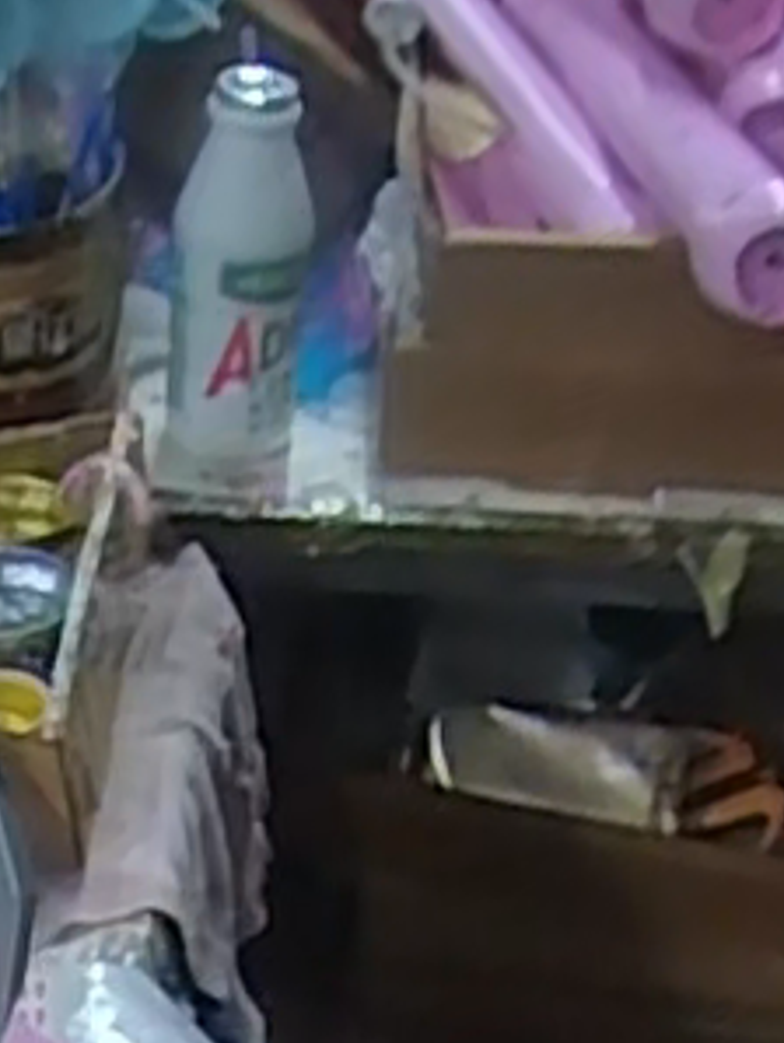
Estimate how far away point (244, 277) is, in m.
0.76
